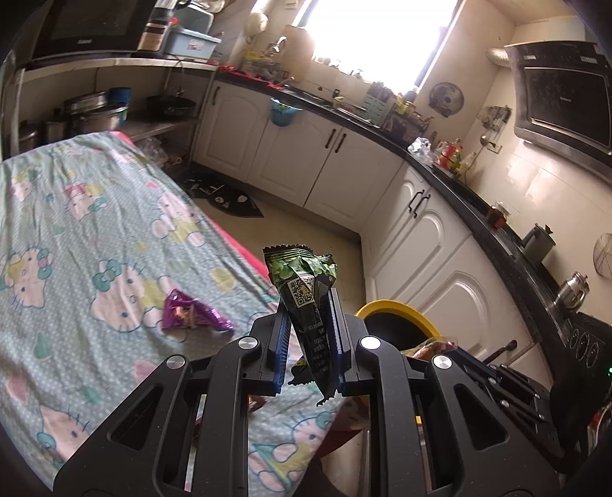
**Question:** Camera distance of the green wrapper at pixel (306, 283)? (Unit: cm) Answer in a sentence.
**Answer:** The green wrapper at pixel (306, 283) is at a depth of 10.8 centimeters.

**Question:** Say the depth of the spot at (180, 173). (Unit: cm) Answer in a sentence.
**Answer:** From the lens, the spot at (180, 173) is about 131.6 centimeters away.

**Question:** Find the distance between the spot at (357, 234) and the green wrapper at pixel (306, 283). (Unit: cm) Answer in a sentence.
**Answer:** The vector from the spot at (357, 234) to the green wrapper at pixel (306, 283) has a length of 151.9 centimeters.

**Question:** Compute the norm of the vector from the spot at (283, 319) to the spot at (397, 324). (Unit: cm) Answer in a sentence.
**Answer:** Measured point to point, the spot at (283, 319) and the spot at (397, 324) are 46.3 centimeters apart.

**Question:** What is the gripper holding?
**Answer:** The gripper is holding a crumpled green and black wrapper.

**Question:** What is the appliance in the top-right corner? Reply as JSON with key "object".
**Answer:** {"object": "range hood"}

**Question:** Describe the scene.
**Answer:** This is a kitchen with white cabinets, a dark countertop and a bright window. A table on the left is covered with a light blue cartoon-print cloth, and a shiny purple wrapper lies on it. In the foreground, black gripper jaws hold a wrapper near a bin with a yellow rim.

